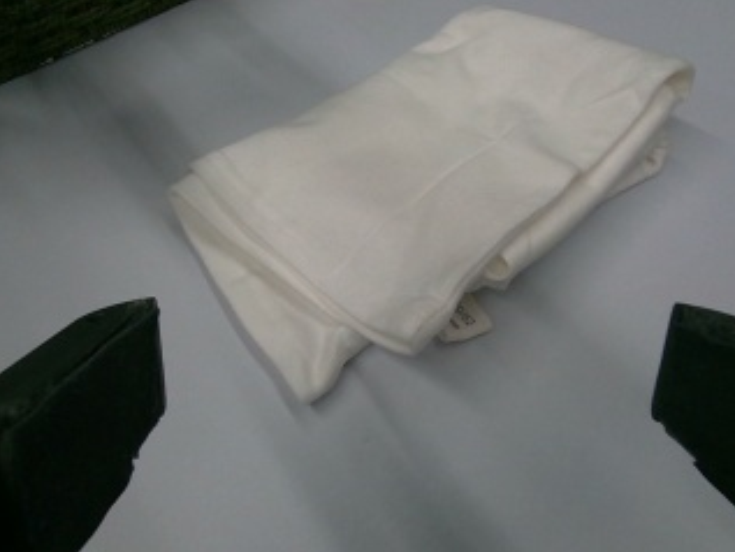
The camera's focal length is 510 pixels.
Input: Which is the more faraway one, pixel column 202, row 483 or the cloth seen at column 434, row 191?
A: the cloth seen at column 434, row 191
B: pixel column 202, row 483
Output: A: the cloth seen at column 434, row 191
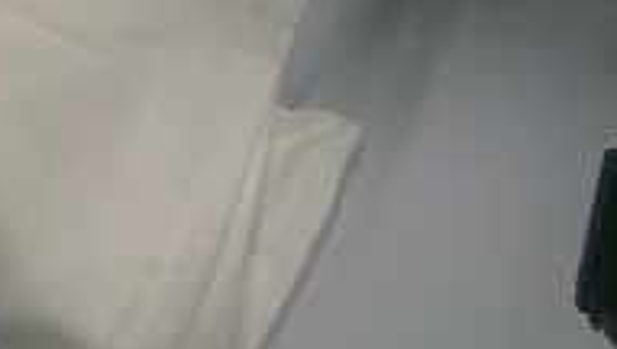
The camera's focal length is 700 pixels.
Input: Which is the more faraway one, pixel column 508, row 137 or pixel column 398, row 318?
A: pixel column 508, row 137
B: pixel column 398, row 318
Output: A: pixel column 508, row 137
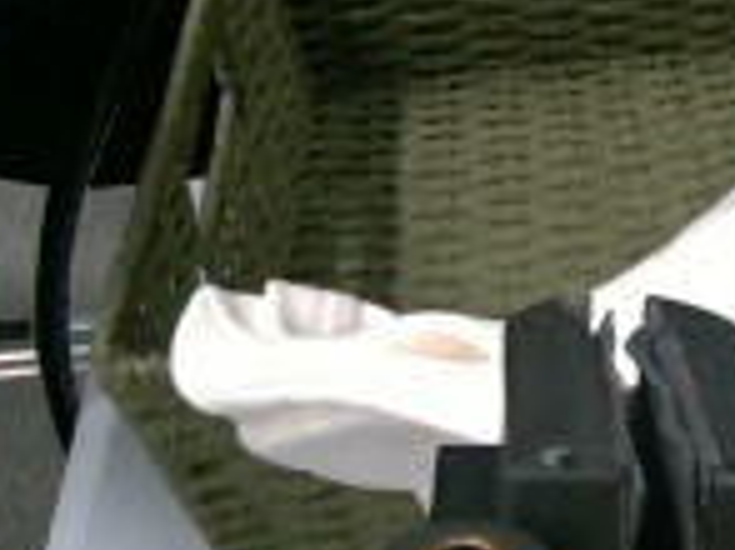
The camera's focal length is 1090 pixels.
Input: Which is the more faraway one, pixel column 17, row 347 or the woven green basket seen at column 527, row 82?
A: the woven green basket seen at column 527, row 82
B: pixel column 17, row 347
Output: B: pixel column 17, row 347
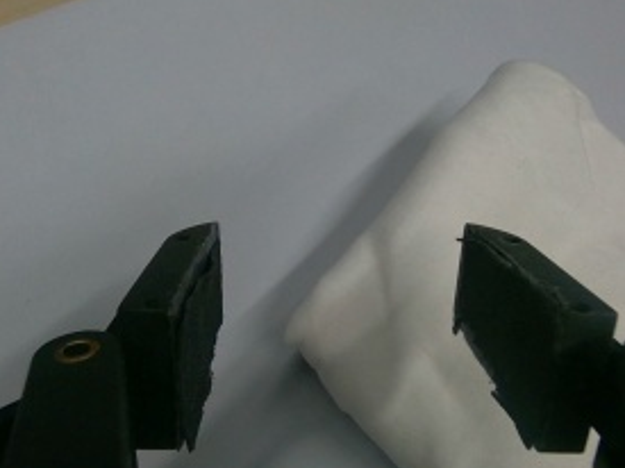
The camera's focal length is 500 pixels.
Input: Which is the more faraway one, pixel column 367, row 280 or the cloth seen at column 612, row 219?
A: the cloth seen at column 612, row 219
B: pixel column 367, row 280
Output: A: the cloth seen at column 612, row 219
